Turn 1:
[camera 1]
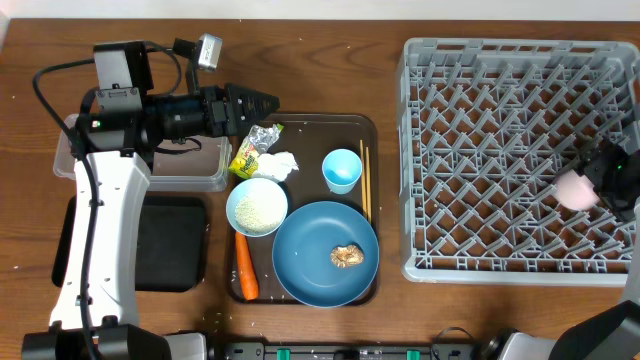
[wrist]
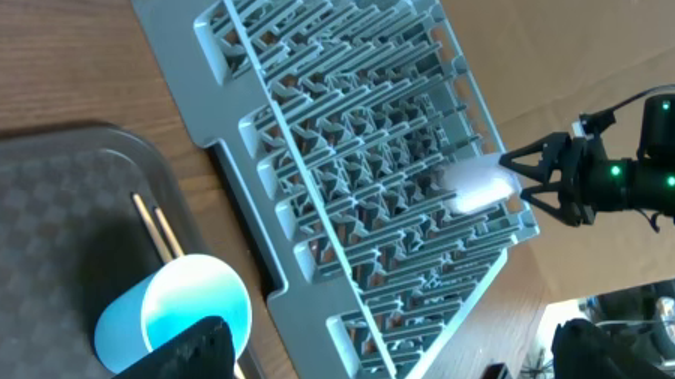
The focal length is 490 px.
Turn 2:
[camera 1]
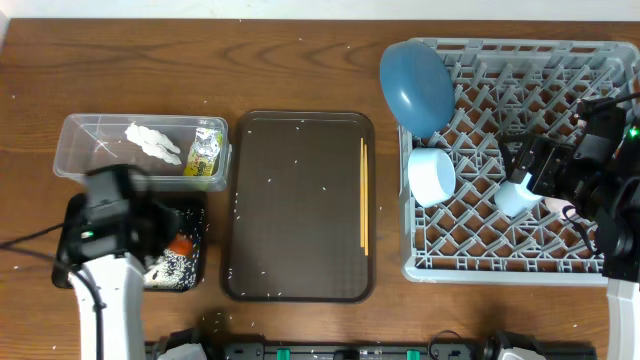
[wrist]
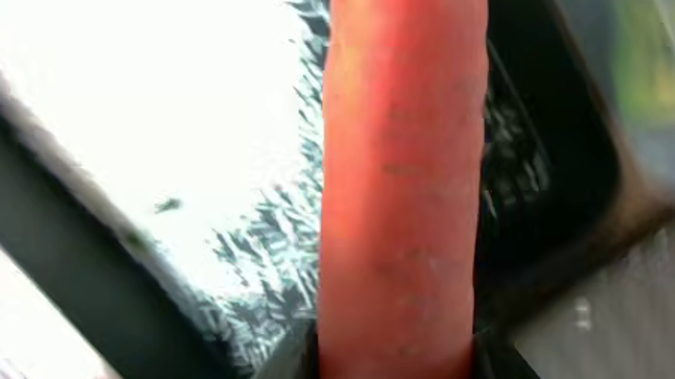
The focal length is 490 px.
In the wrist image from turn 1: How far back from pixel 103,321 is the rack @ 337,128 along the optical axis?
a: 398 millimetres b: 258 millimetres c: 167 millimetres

b

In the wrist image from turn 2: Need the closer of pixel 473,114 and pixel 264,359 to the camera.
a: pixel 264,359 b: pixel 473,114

b

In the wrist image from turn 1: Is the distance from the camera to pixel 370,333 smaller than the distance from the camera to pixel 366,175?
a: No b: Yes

b

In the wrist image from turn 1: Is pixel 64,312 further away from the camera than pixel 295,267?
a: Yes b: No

b

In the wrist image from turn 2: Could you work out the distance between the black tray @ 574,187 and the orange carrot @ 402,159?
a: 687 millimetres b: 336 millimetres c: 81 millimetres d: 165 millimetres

d

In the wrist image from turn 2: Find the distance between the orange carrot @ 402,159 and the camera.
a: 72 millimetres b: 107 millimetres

a

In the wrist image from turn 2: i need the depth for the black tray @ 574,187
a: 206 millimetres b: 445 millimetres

a

